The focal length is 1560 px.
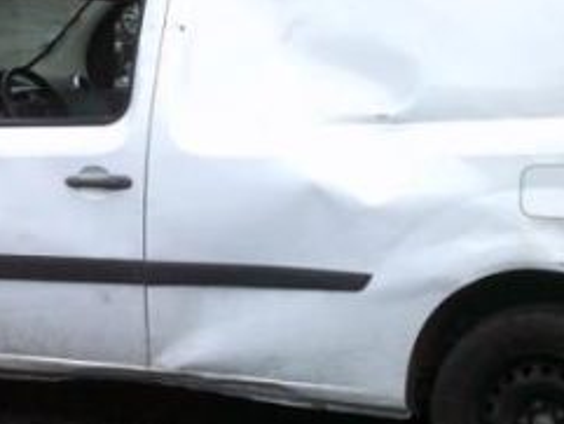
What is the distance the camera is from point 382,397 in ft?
15.1

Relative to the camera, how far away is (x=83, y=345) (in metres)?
4.92

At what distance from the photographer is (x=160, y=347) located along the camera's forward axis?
482cm

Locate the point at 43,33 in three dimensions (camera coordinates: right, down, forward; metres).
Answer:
(-0.88, -0.66, 5.76)

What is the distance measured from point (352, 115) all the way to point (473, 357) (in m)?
0.78

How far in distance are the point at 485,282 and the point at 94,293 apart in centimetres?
123

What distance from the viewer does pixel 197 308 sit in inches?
187

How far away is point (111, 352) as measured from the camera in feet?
16.0

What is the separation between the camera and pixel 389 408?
15.2ft

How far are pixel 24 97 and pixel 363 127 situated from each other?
52.4 inches

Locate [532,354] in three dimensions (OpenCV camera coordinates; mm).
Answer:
(706, 403, 4417)

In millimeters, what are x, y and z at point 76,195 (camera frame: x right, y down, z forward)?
(-638, -51, 4812)

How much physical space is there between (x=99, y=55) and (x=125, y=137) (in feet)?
2.26

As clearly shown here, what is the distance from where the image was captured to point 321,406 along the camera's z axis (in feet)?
15.5

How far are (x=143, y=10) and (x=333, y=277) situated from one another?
1029 mm

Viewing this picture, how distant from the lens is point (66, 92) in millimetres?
5268

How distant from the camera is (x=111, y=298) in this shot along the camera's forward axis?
4.82 metres

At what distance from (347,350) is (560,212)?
0.76 metres
